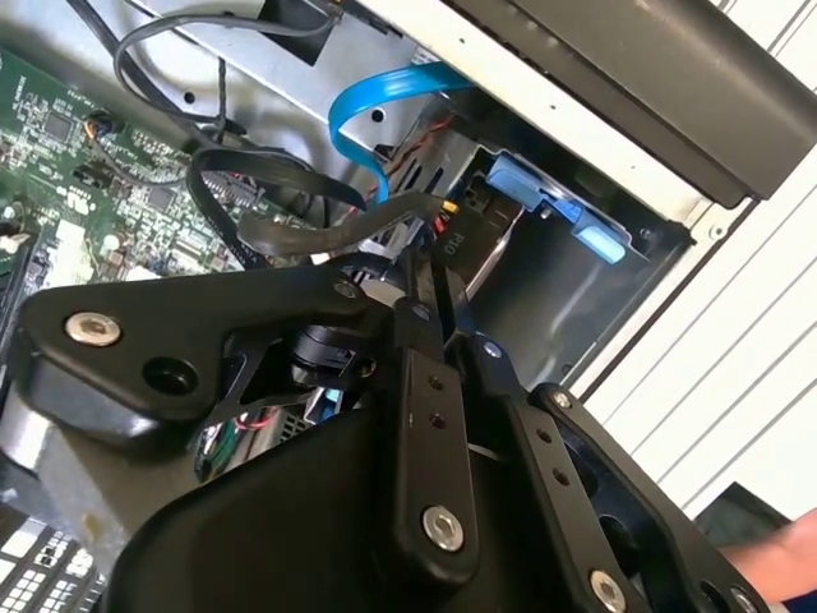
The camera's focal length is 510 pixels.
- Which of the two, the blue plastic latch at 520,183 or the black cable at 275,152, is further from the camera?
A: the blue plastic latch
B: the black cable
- B
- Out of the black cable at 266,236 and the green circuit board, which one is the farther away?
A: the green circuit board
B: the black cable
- A
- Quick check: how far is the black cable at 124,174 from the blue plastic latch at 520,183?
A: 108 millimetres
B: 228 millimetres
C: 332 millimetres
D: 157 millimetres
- B
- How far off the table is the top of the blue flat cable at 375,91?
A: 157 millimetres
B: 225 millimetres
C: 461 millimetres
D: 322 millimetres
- A
